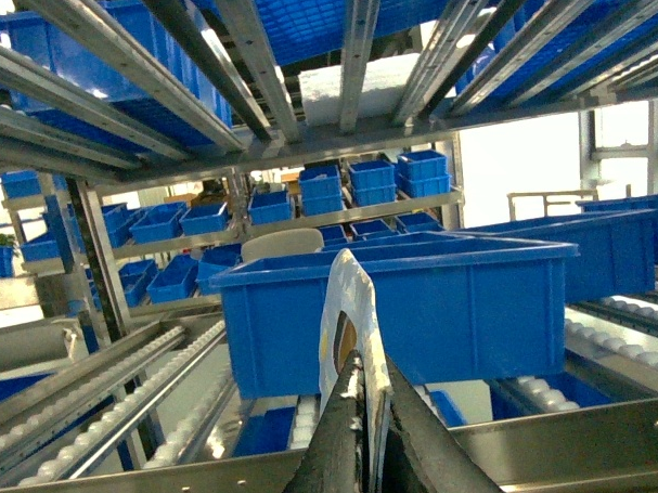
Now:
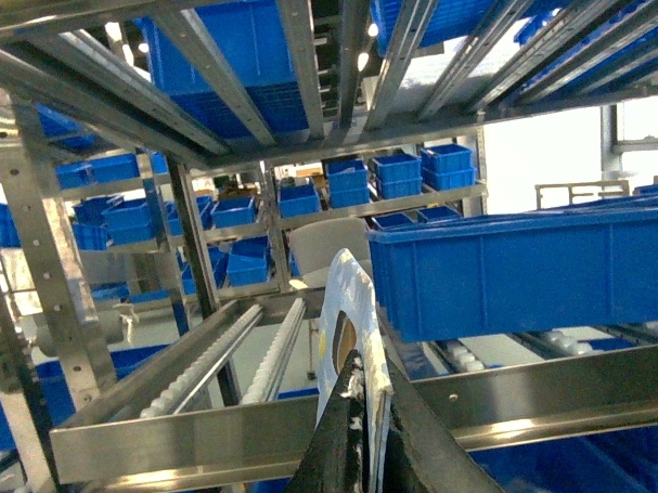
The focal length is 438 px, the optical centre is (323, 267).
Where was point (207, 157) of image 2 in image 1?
[119, 172]
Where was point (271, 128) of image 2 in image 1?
[178, 142]
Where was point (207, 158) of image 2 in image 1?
[119, 173]
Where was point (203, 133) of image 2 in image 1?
[92, 150]
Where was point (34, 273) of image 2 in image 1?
out of view
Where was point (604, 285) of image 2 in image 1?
[467, 329]
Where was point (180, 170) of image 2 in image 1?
[80, 187]
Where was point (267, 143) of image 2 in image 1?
[177, 158]
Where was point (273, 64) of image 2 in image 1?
hidden
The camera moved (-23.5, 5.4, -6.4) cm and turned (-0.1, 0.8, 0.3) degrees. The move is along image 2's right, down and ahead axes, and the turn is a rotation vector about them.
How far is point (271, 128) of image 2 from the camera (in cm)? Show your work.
Match in image 1: (178, 142)
Lens distortion: small
With the camera's turn undone = (178, 142) rotated by (0.1, -0.8, -0.3) degrees = (170, 141)
Shift in x = 170 - 271 = -101 px
Pixels from centre = 170 - 323 = -153 px
Depth = (focal length * move right - pixels from centre * move ahead) / shift = (438 * (-23.5) - (-153) * (-6.4)) / (-101) = (-10293 - 979.2) / (-101) = -11272.2 / (-101) = 111.6 cm
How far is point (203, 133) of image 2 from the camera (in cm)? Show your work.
Match in image 1: (92, 150)
Lens distortion: small
With the camera's turn undone = (92, 150) rotated by (0.1, -0.8, -0.3) degrees = (83, 150)
Shift in x = 83 - 203 = -120 px
Pixels from centre = 83 - 323 = -240 px
Depth = (focal length * move right - pixels from centre * move ahead) / shift = (438 * (-23.5) - (-240) * (-6.4)) / (-120) = (-10293 - 1536) / (-120) = -11829 / (-120) = 98.6 cm
